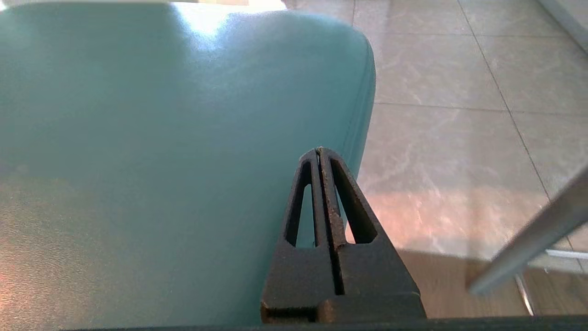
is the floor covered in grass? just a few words no, it's tiled
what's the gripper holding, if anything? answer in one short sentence it isn't holding anything.
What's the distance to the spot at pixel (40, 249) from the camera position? 15.7 cm
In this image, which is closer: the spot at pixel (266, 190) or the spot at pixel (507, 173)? the spot at pixel (266, 190)
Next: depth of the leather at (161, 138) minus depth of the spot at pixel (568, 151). -73.1 cm
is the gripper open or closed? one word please closed
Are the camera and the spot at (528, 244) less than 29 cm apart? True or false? false
